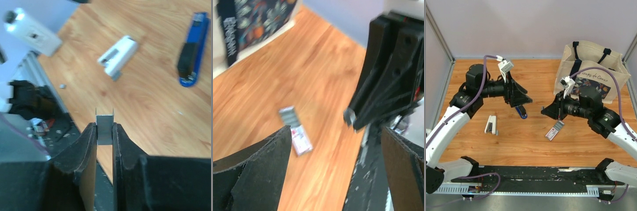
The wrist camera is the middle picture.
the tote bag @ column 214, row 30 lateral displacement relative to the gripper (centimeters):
left 23.8
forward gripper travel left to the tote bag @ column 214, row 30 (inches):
10.3
